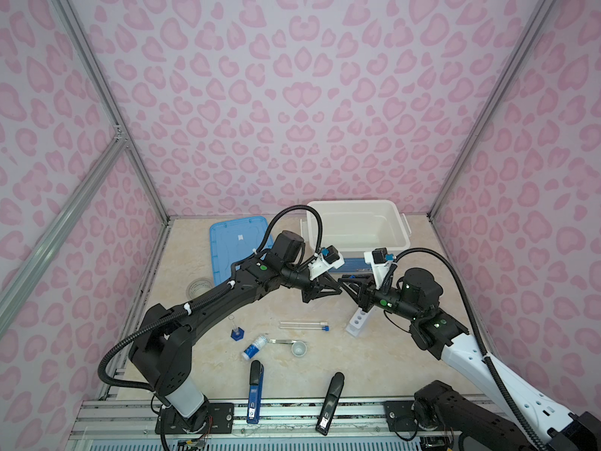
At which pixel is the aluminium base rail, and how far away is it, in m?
(364, 419), 0.749 m
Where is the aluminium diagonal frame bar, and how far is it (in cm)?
(118, 146), 89.1 cm
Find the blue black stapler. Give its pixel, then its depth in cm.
(256, 380), 76.6 cm
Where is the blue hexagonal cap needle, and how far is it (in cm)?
(236, 333), 89.2 cm
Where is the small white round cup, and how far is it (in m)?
(299, 348), 0.856 m
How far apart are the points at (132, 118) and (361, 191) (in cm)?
88.0
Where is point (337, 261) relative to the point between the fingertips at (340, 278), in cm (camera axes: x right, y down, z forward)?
-2.0, -5.1, -7.2
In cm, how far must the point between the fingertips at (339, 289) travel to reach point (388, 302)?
13.6
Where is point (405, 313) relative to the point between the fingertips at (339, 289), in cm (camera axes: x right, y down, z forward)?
12.4, 3.4, -11.3
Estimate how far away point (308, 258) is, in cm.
65.2
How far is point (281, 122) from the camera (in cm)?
95.4
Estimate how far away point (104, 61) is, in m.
0.80
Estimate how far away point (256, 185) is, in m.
1.15
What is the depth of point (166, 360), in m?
0.43
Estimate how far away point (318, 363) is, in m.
0.84
